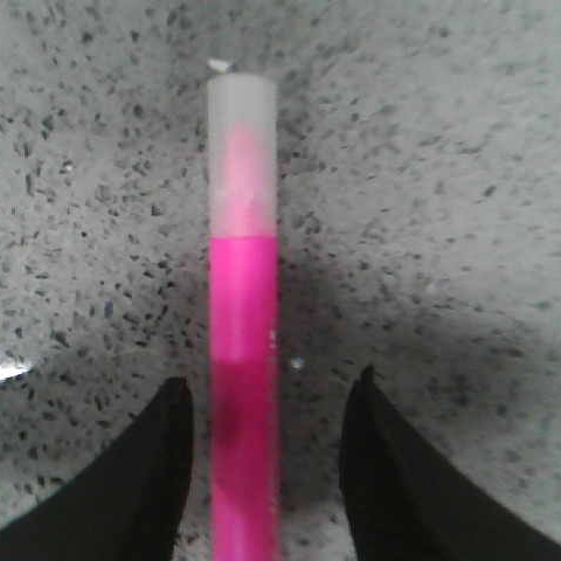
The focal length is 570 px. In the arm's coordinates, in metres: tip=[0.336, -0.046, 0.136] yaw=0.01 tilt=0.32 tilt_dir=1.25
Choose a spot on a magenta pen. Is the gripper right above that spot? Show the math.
Magenta pen: at (243, 352)
Spot straight below the gripper: (270, 418)
Error right in the image ≈ -0.006 m
Error up in the image ≈ 0.014 m
Image right, in the arm's axes = (cos(yaw), sin(yaw)) = (cos(0.01), sin(0.01)) = (1.000, 0.010)
Image up, in the arm's axes = (-sin(yaw), cos(yaw)) = (-0.010, 1.000)
Move = error right × image right + error up × image up = -0.006 × (1.000, 0.010) + 0.014 × (-0.010, 1.000) = (-0.006, 0.014) m
New position = tip + move = (0.336, -0.046) + (-0.006, 0.014) = (0.330, -0.032) m
Length of the move = √((-0.006)² + 0.014²) = 0.015 m
Lined up (within 0.02 m)? 0.015 < 0.02, so yes
